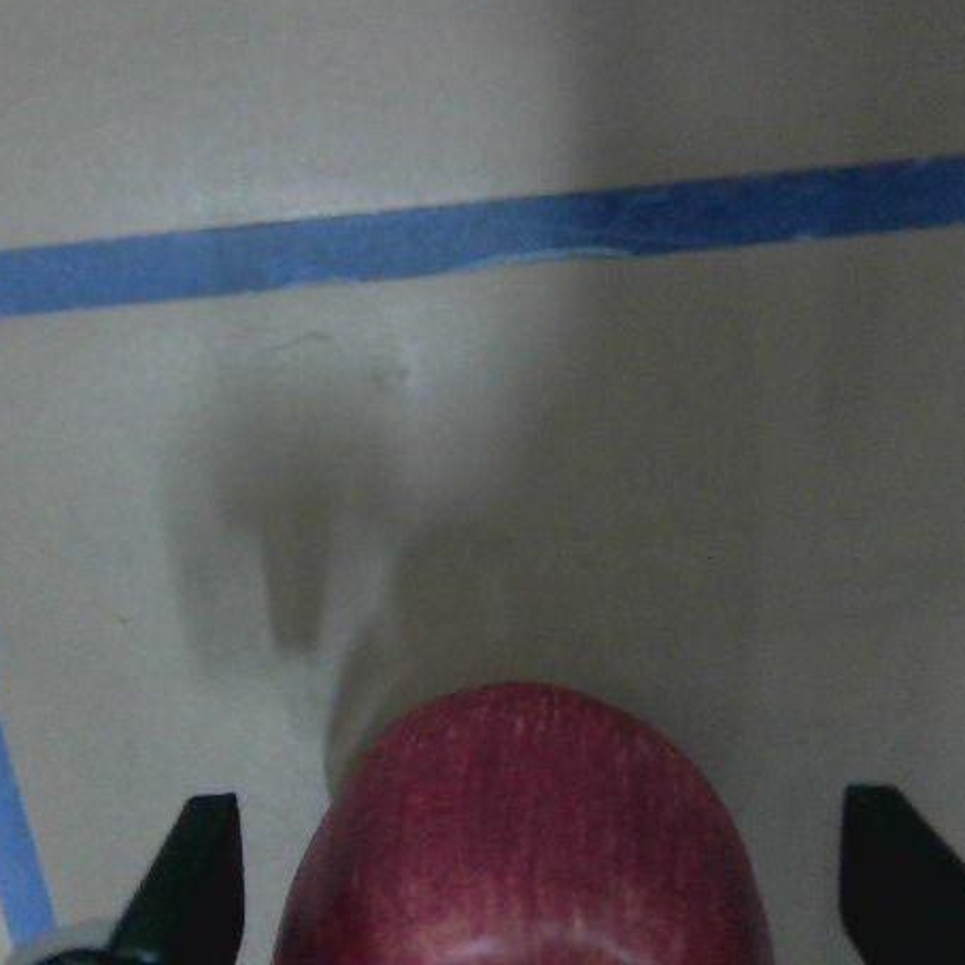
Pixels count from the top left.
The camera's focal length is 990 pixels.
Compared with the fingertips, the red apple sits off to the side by 0.3 centimetres left.
